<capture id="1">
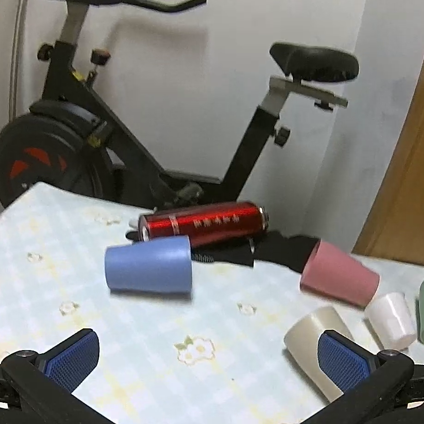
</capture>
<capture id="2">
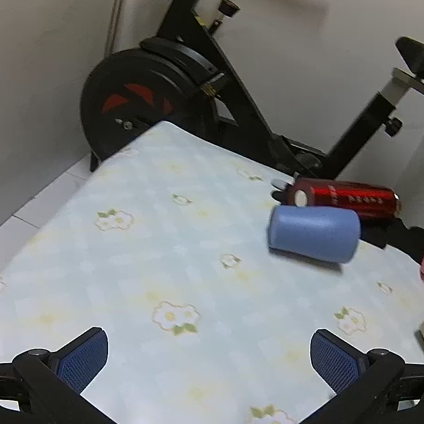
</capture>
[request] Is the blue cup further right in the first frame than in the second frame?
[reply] No
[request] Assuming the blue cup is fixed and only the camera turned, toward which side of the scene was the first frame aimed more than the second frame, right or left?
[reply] Right
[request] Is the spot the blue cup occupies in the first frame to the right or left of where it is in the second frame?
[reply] Left
